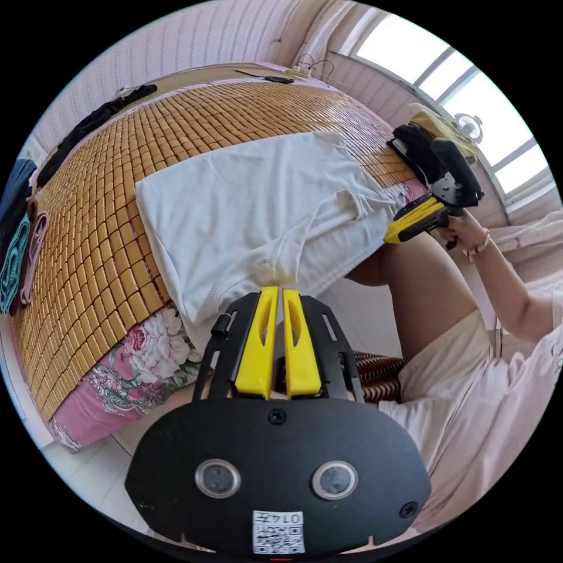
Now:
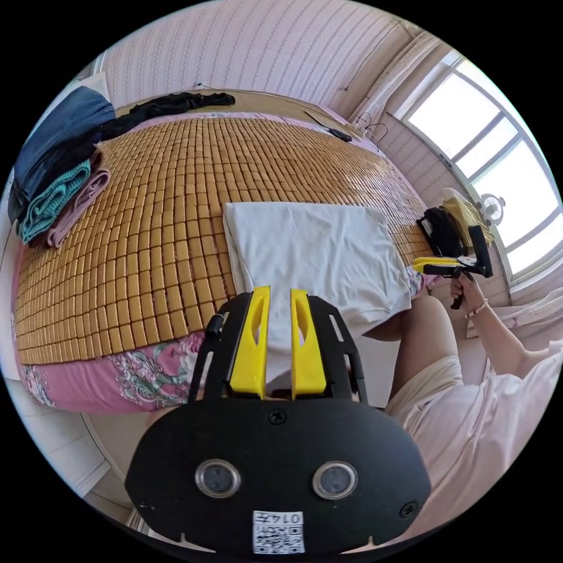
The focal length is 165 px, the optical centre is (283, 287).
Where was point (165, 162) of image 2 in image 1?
[88, 175]
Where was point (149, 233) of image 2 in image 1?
[80, 247]
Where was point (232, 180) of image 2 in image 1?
[148, 158]
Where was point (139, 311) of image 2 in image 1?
[88, 325]
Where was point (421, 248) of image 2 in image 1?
[399, 169]
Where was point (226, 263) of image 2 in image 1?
[145, 244]
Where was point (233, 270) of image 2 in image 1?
[152, 248]
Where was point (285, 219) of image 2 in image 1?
[203, 171]
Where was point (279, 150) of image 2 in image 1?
[201, 110]
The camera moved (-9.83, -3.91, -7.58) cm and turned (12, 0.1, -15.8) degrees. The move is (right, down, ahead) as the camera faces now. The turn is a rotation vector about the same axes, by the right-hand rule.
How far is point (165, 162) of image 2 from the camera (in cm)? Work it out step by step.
Same point in image 1: (88, 175)
Lens distortion: too large to triangulate
Estimated depth ≈ 33.4 cm
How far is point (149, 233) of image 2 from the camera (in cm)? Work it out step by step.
Same point in image 1: (80, 247)
Lens distortion: too large to triangulate
Estimated depth ≈ 26.9 cm
